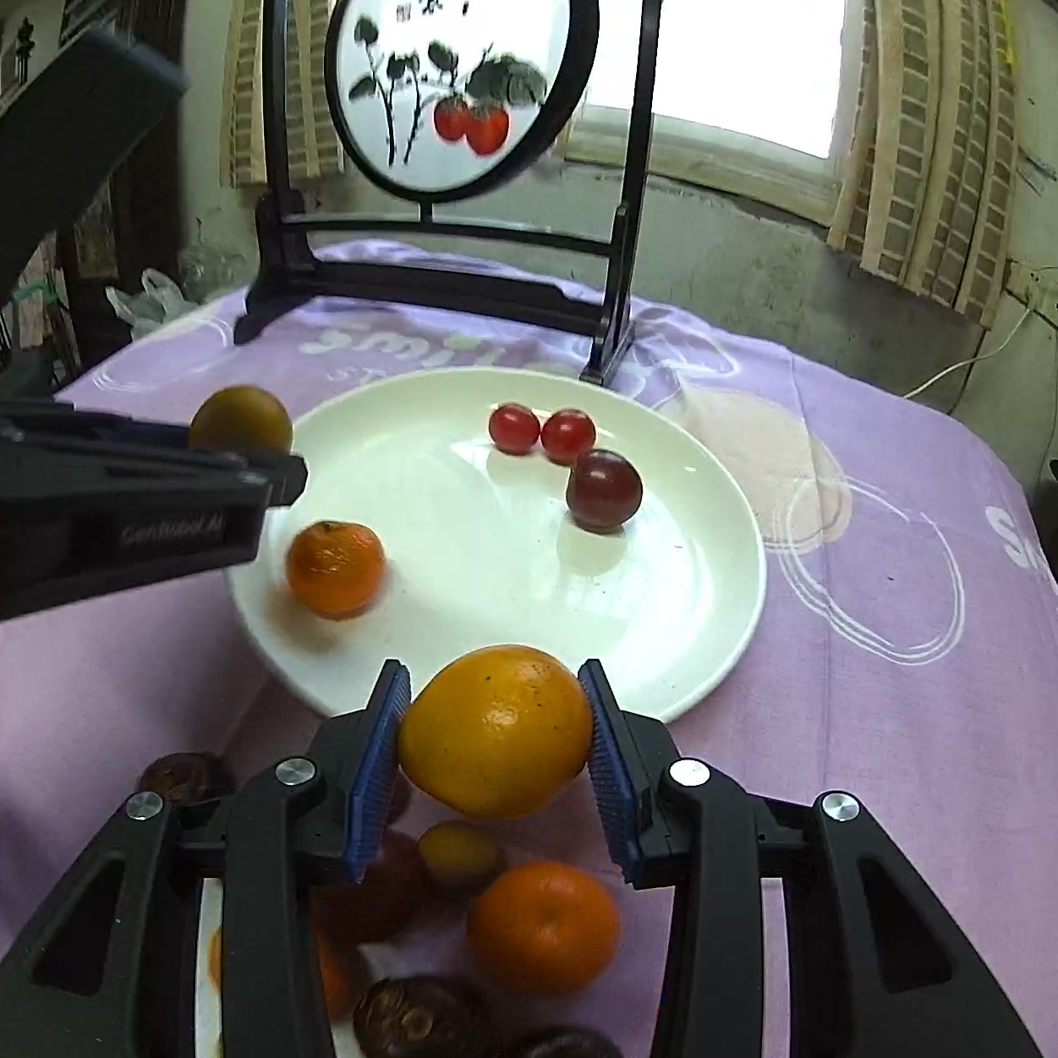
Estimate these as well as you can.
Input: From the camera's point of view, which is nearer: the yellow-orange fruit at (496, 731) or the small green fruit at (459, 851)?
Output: The yellow-orange fruit
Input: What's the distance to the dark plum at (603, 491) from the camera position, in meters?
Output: 0.250 meters
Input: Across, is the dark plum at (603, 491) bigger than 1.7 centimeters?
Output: Yes
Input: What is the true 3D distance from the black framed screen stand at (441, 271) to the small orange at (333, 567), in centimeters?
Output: 32.6 centimeters
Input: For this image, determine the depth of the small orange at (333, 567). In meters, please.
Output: 0.204 meters
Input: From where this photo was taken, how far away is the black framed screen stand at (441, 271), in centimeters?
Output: 41.4 centimeters
